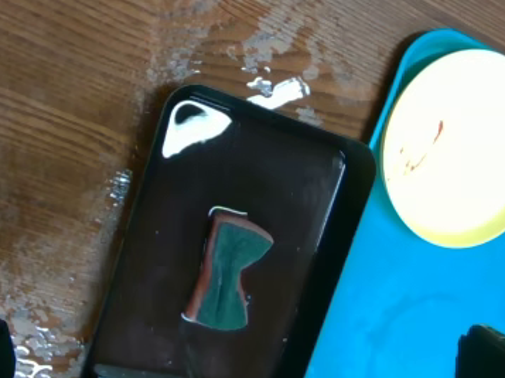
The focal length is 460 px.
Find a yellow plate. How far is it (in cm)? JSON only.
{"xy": [466, 140], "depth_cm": 45.0}
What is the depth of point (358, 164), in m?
0.405
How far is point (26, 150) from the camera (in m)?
0.352
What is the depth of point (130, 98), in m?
0.367
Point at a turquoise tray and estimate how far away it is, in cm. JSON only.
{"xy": [419, 289], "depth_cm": 46.6}
